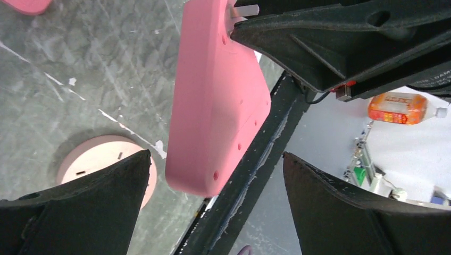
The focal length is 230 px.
**sideways move needed to align with the round pink socket puck located at (107, 149)?**
11.9 cm left, roughly.

**Looking down the gripper's axis, how far ahead of the tips is the round pink socket puck located at (107, 149)?**
The round pink socket puck located at (107, 149): 5.4 cm.

